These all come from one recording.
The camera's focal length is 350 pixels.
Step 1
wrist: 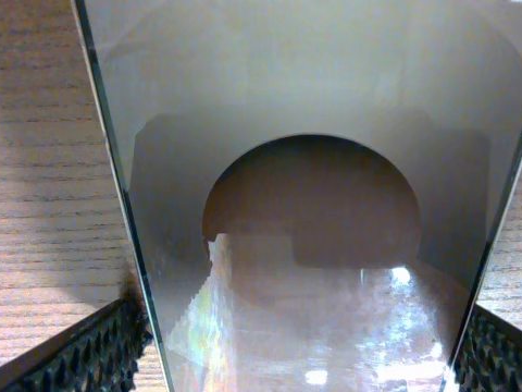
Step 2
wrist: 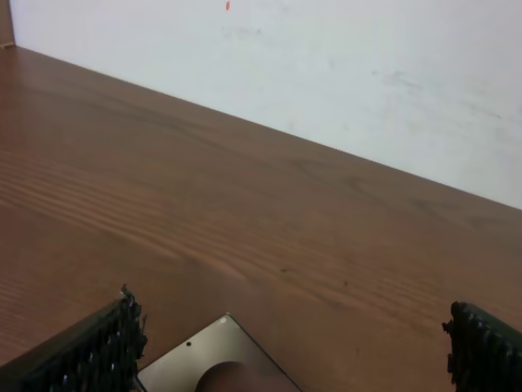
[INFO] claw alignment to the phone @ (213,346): Left by 6.4 centimeters, down by 13.2 centimeters.
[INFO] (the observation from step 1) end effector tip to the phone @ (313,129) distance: 5.3 centimeters.
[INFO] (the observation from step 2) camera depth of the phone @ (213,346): 24.8 centimeters.
